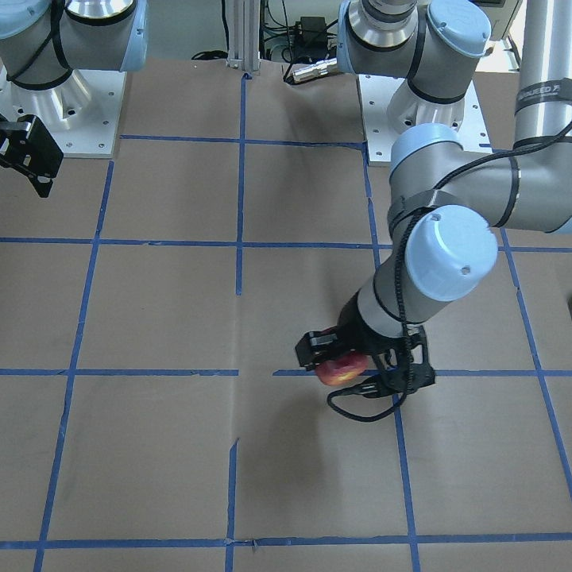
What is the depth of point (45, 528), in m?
0.735
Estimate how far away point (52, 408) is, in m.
0.810
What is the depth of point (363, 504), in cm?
76.8
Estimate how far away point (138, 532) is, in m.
0.738
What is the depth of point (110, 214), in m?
0.992
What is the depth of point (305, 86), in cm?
116.5
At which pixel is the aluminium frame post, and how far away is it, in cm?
(244, 16), 108.8 cm
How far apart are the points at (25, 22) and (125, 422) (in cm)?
65.2
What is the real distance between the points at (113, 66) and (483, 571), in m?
0.965
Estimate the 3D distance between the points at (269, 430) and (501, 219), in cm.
44.5
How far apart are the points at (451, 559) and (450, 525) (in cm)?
4.2
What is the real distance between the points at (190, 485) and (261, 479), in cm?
9.9
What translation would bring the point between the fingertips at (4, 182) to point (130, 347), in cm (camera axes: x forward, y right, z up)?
28.9, 5.3, -20.3
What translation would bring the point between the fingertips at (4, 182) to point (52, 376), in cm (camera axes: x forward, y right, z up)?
25.8, -5.7, -24.4
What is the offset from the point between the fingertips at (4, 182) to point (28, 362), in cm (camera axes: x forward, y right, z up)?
26.5, -9.6, -22.3
